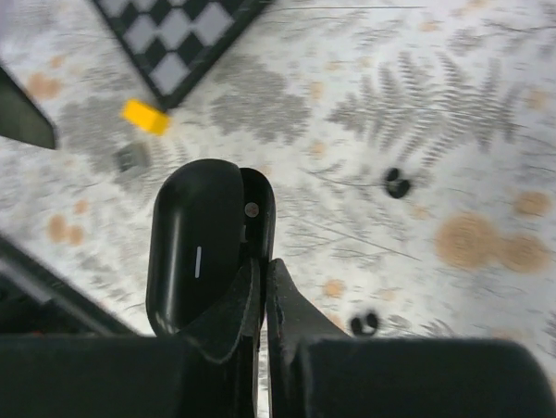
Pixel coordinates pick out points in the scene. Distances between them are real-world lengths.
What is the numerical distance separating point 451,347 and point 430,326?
1.088ft

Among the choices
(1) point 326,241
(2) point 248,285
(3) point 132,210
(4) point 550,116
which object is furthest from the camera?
(3) point 132,210

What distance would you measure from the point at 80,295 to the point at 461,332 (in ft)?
1.477

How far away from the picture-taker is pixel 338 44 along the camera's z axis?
38.7 cm

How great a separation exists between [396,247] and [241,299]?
10.77 inches

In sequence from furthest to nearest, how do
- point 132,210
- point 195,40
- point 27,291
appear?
point 27,291 > point 132,210 > point 195,40

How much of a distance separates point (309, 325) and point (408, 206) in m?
0.286

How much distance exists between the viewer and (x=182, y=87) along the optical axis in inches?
17.27

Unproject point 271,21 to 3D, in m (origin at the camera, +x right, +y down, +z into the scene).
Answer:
(-0.007, -0.195, 0.421)

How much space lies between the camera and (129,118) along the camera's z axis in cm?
46.1

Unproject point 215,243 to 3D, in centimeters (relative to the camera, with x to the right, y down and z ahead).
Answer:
(-2.1, 1.1, 13.2)

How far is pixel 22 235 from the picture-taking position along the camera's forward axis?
1.884 feet

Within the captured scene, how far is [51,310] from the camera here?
0.524 m

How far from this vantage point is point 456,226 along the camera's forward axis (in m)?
0.331

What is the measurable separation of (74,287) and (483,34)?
537mm

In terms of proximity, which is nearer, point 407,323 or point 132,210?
point 407,323

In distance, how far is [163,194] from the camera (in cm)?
13.2

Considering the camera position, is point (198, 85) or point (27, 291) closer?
point (198, 85)

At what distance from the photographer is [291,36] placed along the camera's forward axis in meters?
0.409

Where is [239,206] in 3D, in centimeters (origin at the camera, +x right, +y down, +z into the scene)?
(-1.3, -0.1, 13.6)

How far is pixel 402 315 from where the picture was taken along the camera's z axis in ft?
1.127

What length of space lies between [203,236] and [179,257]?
0.010m

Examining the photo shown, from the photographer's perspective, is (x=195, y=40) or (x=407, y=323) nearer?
(x=407, y=323)
